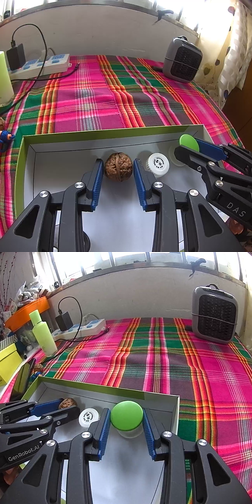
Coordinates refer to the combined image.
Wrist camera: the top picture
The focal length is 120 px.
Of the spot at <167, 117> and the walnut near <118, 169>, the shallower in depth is the walnut near <118, 169>.
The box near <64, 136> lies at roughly eleven centimetres from the camera.
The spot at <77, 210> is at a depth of five centimetres.
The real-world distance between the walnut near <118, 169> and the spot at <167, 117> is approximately fourteen centimetres.
